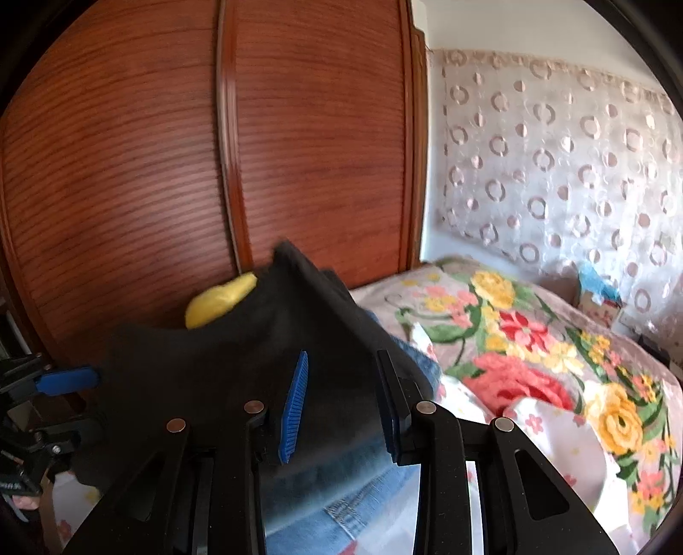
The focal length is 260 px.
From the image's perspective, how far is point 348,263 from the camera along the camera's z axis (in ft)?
3.822

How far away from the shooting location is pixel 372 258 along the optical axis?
4.123ft

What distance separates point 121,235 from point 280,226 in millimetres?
541

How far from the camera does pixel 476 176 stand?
51.38 inches

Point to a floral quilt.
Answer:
[534,342]

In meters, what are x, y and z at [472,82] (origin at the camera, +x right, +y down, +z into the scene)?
(0.772, -1.216, 1.026)

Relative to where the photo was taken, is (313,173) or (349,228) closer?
(313,173)

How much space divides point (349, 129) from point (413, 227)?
671 millimetres

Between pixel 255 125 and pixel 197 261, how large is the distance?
18.54 inches

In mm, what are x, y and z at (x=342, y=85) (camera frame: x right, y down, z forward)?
(10, -771, 769)

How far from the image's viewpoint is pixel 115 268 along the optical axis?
0.584 metres

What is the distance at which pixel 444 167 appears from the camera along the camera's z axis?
144.7 cm

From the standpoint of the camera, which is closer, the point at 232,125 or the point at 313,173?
the point at 232,125

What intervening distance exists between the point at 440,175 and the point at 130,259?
168.8cm

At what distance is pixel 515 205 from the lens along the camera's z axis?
118.2 centimetres

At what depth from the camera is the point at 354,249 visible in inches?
45.51

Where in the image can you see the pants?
(239, 363)

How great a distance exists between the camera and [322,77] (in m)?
0.712

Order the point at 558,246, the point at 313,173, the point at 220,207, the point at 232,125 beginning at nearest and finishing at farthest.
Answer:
1. the point at 232,125
2. the point at 220,207
3. the point at 313,173
4. the point at 558,246
